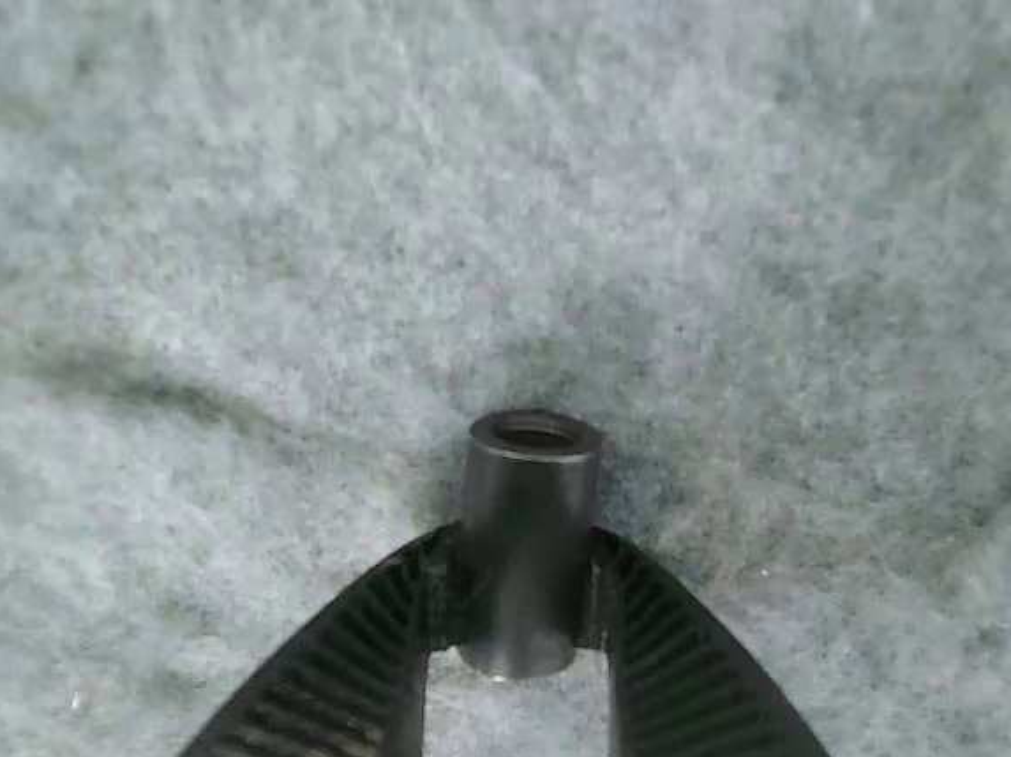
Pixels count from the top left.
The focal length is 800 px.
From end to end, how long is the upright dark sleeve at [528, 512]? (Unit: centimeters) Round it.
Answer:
Estimated 4cm.
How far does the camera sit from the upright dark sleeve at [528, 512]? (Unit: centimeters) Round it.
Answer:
11cm, roughly.
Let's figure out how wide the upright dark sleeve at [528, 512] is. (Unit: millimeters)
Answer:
The upright dark sleeve at [528, 512]: about 17mm.
